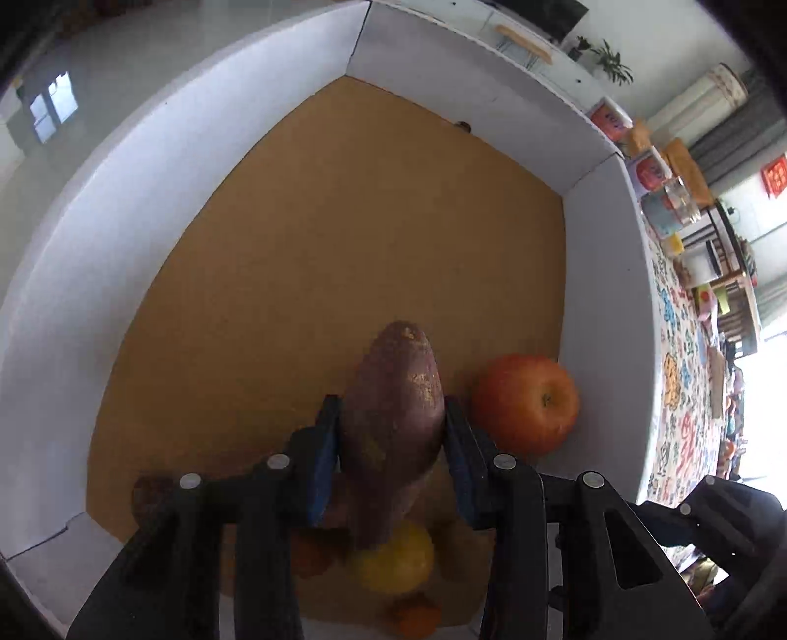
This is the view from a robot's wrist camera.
From this photo, how wide is the reddish-brown sweet potato @ [392, 407] in metres?
Answer:
0.034
If I'm looking through this camera, how far away is the reddish-brown sweet potato @ [392, 407] in metres?
Answer:
0.089
Between the reddish-brown sweet potato @ [392, 407] and the white board @ [157, 165], how far is it in metres?
Answer:
0.147
